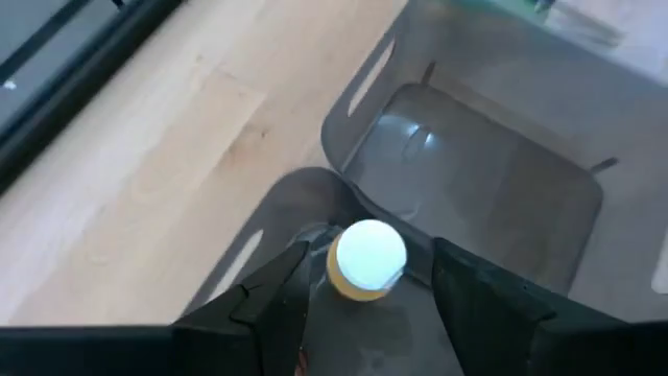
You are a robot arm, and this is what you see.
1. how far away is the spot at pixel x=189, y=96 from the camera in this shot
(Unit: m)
~0.255 metres
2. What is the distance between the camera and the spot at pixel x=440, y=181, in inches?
~9.6 inches
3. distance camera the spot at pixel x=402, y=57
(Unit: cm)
~25.9 centimetres
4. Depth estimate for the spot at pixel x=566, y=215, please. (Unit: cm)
~23.9 centimetres
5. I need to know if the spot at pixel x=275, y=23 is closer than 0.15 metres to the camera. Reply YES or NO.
NO
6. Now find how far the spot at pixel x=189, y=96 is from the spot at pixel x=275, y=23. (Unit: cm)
~9.4 centimetres
